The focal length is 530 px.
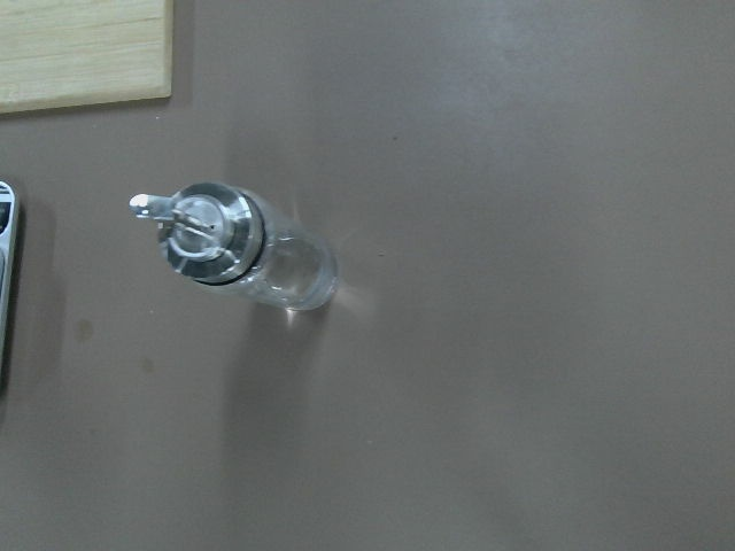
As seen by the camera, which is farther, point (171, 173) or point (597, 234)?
point (171, 173)

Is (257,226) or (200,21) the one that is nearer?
(257,226)

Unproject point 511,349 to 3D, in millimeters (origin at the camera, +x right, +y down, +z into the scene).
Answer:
(104, 55, 387)

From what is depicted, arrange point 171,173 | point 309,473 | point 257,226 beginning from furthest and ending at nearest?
point 171,173, point 309,473, point 257,226

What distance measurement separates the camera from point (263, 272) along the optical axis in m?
0.28

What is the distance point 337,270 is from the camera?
16.15 inches

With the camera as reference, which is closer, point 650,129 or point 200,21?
point 650,129

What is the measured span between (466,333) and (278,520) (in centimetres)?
19.8

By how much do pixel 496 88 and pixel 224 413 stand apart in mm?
328

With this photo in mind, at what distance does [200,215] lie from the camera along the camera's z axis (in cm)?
25.3

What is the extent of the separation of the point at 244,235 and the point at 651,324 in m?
0.29

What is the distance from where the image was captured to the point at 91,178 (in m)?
0.46

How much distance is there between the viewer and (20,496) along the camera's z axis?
1.405 feet

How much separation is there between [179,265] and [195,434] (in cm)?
20.5

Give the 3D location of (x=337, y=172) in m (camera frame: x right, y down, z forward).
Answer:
(-0.025, -0.080, 0.421)

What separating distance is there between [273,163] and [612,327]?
0.29 metres

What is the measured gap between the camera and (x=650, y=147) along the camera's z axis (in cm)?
38.9

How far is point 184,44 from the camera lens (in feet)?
1.51

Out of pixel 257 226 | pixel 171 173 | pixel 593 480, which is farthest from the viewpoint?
pixel 171 173

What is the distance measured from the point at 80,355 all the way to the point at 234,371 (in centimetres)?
13.4

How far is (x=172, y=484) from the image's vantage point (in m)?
0.41

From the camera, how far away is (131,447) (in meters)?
0.42

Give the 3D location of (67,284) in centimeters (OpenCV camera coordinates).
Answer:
(-25.4, 0.9, 44.7)
